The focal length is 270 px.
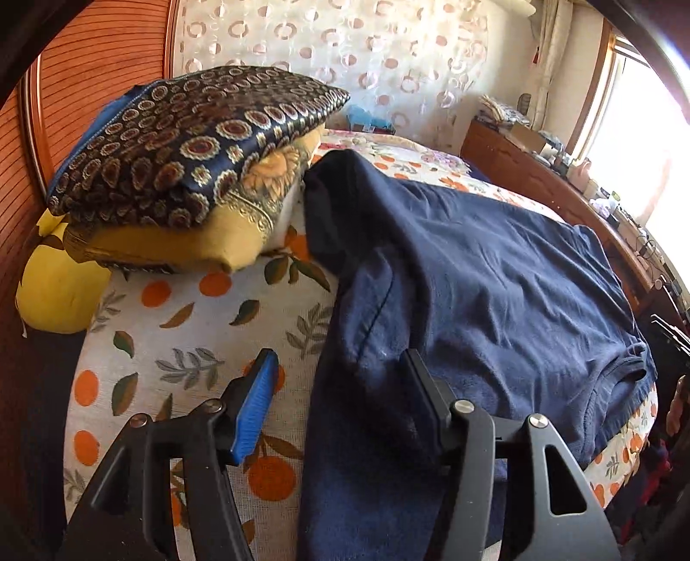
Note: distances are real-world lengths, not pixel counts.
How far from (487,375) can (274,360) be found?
0.107 m

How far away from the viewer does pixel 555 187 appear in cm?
111.7

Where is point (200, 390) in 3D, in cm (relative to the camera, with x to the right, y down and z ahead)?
(-6.5, 4.7, 10.8)

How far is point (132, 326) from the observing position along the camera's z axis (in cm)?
11.7

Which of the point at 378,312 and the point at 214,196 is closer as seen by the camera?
the point at 214,196

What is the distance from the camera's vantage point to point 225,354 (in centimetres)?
12.3

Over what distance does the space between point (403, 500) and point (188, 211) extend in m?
0.146

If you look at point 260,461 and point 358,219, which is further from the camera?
point 358,219

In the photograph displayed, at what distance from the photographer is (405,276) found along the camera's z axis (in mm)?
149

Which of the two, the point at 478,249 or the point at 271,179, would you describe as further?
the point at 478,249

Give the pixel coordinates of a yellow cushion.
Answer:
[56,289]

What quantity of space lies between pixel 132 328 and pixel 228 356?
0.062 m

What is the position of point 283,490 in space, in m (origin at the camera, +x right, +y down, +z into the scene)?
(-0.022, 0.081, 0.085)

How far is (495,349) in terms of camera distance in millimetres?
132

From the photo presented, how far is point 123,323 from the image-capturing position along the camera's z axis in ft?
0.382

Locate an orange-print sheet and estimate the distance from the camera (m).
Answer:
(186, 328), 0.126 m

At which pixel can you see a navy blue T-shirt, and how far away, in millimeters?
(483,281), 161 millimeters

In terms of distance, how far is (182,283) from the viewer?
0.144 metres

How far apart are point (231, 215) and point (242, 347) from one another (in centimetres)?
6.5

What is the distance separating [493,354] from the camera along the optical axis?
0.130 m
